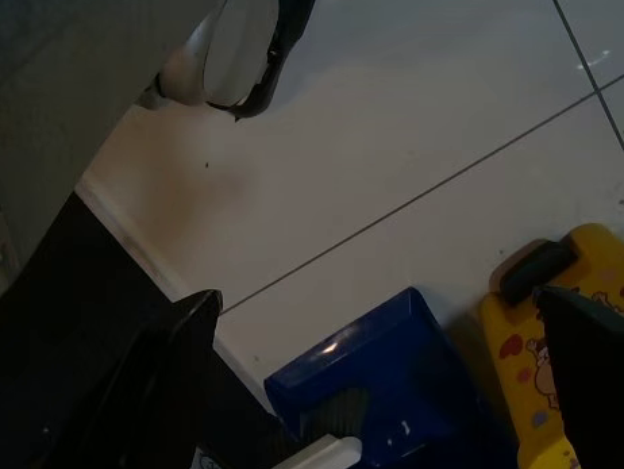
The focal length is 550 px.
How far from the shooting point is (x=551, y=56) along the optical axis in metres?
0.594

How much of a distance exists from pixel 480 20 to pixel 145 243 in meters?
0.493

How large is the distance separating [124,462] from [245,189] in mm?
619

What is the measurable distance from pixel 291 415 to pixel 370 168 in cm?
37.5

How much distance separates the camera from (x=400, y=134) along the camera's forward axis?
0.640 meters

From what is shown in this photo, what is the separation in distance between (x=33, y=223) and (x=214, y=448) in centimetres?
80.0

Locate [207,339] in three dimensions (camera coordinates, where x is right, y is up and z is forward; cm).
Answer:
(-2.1, -2.1, 10.9)

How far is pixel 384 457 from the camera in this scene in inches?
32.05

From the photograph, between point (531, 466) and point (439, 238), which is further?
point (439, 238)

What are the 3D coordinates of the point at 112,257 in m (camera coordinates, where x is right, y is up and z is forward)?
(-0.263, -0.030, 0.727)

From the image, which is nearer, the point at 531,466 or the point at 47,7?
the point at 47,7

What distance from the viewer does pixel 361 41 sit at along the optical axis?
0.599m

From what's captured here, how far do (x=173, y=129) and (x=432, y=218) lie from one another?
1.106ft

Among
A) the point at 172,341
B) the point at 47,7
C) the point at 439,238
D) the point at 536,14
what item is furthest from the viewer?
the point at 439,238

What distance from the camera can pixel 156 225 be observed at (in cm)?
70.7

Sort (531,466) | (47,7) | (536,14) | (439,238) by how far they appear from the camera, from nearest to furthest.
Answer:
(47,7)
(531,466)
(536,14)
(439,238)

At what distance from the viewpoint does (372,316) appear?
2.421ft

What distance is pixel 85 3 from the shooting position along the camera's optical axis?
124mm

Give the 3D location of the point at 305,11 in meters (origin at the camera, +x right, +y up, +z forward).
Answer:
(-0.007, 0.235, 0.561)

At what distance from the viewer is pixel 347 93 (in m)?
0.624

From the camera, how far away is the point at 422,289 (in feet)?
2.362

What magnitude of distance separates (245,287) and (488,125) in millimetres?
375

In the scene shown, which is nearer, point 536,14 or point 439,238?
point 536,14
